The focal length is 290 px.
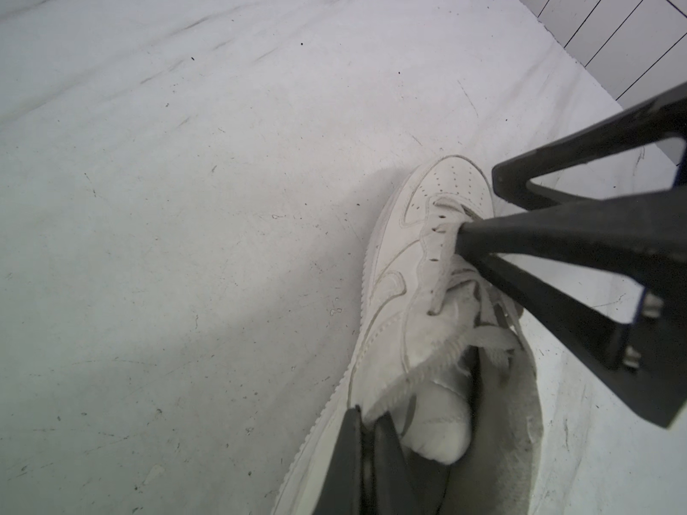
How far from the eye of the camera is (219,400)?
0.168 meters

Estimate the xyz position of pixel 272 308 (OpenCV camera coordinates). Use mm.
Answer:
(-46, 32, 193)

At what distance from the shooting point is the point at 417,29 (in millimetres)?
364

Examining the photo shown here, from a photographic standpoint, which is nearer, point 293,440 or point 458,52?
point 293,440

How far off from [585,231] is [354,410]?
8.0 centimetres

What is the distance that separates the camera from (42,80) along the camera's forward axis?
0.728 feet

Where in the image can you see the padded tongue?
[441, 428]

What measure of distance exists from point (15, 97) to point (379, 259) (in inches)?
10.68

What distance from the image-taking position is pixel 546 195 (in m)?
0.121

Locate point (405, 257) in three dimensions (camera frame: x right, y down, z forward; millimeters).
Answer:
(32, 0, 145)

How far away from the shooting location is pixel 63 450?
0.148 metres

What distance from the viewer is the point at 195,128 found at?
23.3 cm

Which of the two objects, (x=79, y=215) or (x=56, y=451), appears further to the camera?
(x=79, y=215)

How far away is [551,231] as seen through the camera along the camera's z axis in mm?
79

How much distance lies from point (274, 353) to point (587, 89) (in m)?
0.554

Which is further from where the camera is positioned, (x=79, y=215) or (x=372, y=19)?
(x=372, y=19)

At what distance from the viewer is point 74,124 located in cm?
21.4
